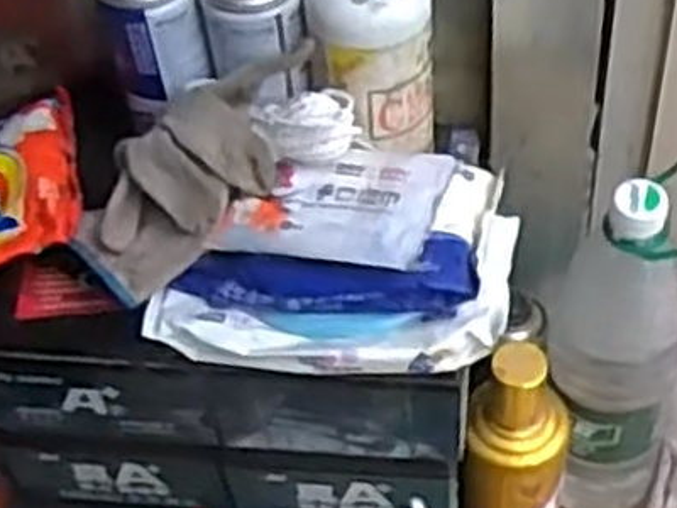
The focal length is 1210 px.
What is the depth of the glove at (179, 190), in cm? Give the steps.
Endpoints: (80, 254), (312, 44)
Physical size ≈ 17.6 cm
Size in the image = √((312 − 80)² + (254 − 44)²) = 313 px
Depth = focal length × physical size ÷ size in the image = 1210 × 17.6 ÷ 313 = 68.0 cm
